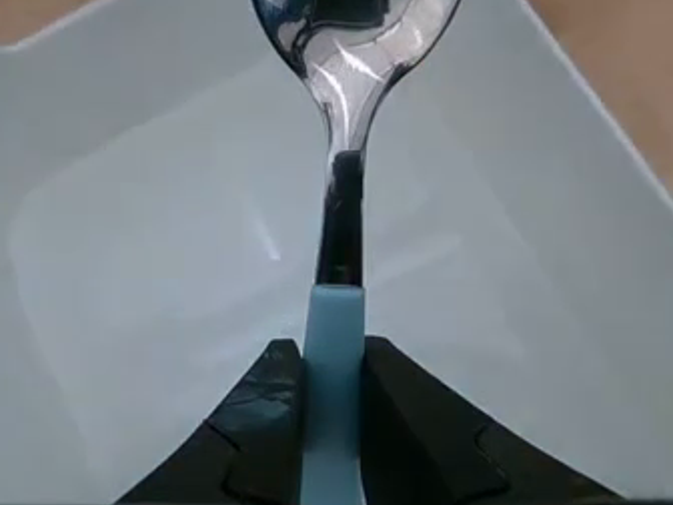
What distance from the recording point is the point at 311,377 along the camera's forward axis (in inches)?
3.65

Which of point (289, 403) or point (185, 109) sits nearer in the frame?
point (289, 403)

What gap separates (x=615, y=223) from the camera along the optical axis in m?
0.171

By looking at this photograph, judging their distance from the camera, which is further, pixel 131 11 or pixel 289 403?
pixel 131 11

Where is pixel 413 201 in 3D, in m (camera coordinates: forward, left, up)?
(0.171, -0.019, 0.013)

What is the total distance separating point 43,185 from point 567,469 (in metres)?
0.152

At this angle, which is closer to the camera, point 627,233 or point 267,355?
point 267,355

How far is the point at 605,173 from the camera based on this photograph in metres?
0.173

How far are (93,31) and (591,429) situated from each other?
0.473 feet

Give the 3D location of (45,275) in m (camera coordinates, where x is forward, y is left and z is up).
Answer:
(0.164, 0.078, -0.006)

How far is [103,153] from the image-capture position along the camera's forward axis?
6.82 inches

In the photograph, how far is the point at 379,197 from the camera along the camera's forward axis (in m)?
0.172

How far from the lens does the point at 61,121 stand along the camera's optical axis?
0.155 metres

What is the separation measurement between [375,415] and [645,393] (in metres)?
0.104

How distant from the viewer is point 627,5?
185 mm

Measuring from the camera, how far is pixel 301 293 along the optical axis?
165 millimetres

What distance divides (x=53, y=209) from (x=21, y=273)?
1.9 centimetres
